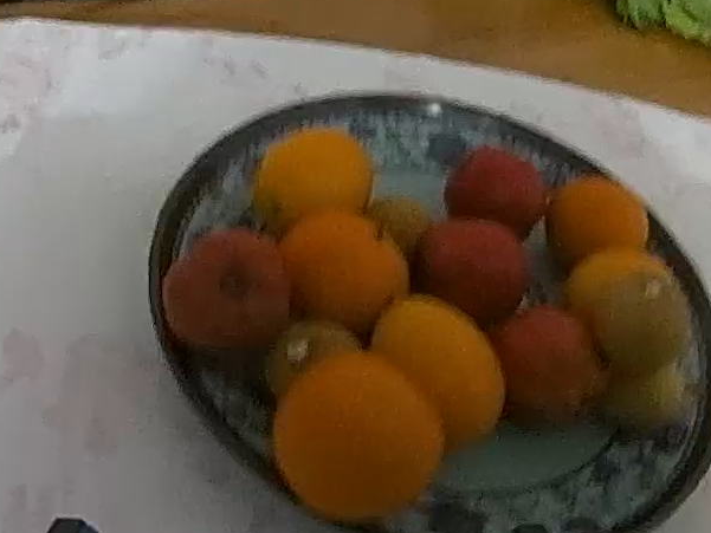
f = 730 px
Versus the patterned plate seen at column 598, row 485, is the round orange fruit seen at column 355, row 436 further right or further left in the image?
left
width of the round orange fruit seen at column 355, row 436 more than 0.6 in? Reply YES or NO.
YES
